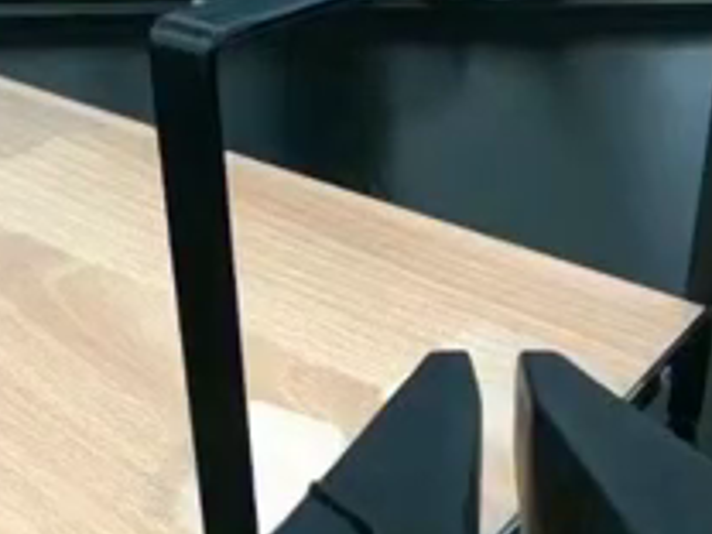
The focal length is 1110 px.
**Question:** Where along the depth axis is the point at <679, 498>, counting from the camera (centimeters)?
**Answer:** 7.4 cm.

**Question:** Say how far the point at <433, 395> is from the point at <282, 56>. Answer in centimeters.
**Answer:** 61.8 cm.

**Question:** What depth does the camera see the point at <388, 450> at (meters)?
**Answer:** 0.082 m.

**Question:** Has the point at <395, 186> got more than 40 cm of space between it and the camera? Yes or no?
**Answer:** Yes.

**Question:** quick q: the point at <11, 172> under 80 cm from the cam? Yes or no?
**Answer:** Yes.

